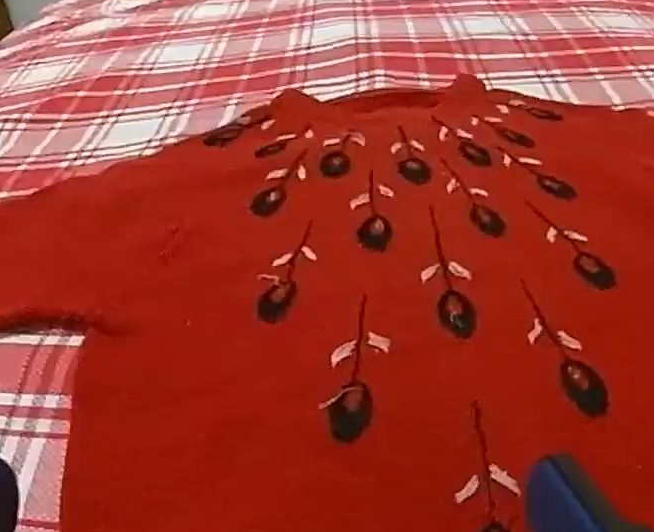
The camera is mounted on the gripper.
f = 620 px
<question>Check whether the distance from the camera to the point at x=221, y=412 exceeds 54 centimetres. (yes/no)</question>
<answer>No.</answer>
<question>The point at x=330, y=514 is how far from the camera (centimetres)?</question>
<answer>About 20.5 centimetres.</answer>
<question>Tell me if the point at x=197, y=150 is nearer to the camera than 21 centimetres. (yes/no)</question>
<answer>No.</answer>
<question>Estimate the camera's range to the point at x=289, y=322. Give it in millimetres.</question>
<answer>About 281 millimetres.</answer>
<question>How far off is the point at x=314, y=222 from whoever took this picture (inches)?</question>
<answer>About 13.4 inches.</answer>
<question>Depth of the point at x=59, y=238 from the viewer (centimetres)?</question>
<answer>About 35.3 centimetres.</answer>
